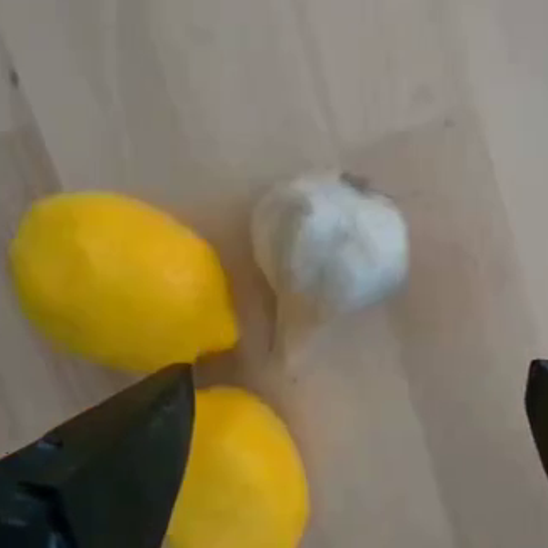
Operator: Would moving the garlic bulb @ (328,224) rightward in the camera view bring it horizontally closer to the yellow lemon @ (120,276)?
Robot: no
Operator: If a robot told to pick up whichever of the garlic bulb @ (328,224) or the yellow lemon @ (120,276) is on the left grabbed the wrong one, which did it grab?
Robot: the garlic bulb
